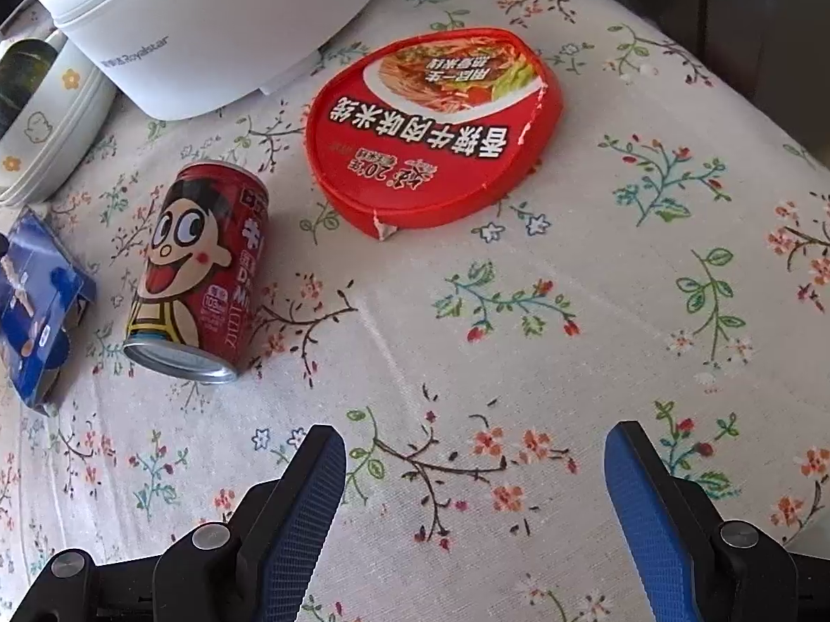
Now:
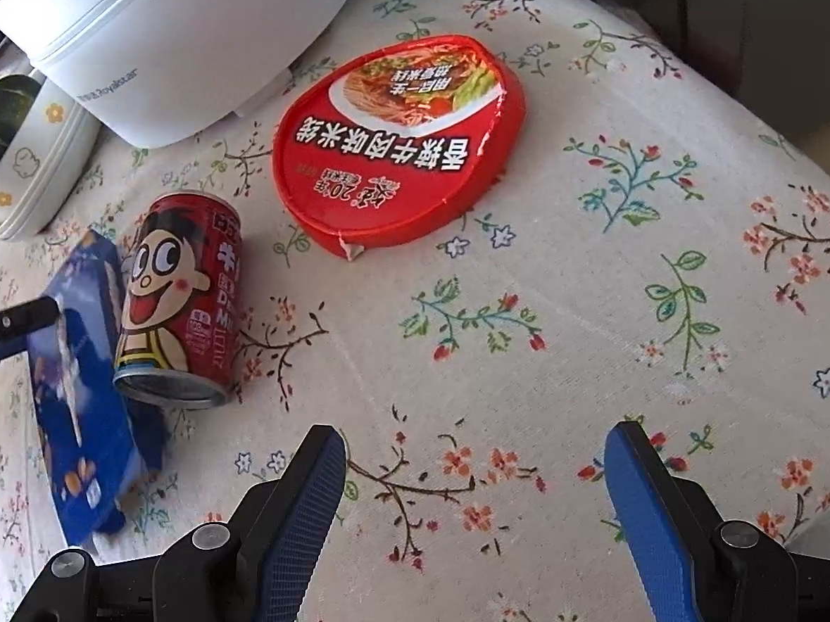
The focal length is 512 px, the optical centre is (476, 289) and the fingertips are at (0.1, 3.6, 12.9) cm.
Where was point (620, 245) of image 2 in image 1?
[653, 239]
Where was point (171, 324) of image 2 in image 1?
[187, 297]
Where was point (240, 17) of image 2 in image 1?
out of view
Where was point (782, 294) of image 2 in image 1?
[803, 293]
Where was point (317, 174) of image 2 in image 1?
[352, 153]
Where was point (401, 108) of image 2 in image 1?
[437, 95]
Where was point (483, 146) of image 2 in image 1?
[524, 135]
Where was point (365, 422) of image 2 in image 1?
[393, 401]
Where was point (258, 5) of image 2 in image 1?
out of view
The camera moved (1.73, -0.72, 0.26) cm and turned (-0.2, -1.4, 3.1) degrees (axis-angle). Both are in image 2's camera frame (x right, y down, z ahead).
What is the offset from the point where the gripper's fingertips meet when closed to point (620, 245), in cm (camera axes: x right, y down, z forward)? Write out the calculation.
Match in image 1: (653, 239)
Lens distortion: too large to triangulate
Depth by eye ~ 17.6 cm
Right of the camera ~ 5.1 cm
Down from the camera ~ -1.6 cm
Offset = (right, down, depth) - fingertips = (5.1, -1.6, 17.6) - (0.1, 3.6, 12.9) = (5.0, -5.2, 4.7) cm
Between the fingers? no
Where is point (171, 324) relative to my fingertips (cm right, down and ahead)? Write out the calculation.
Match in image 1: (187, 297)
Lens distortion: too large to triangulate
Depth by eye ~ 17.5 cm
Right of the camera ~ -12.0 cm
Down from the camera ~ 1.4 cm
Offset = (right, down, depth) - fingertips = (-12.0, 1.4, 17.5) - (0.1, 3.6, 12.9) = (-12.1, -2.2, 4.6) cm
Between the fingers? no
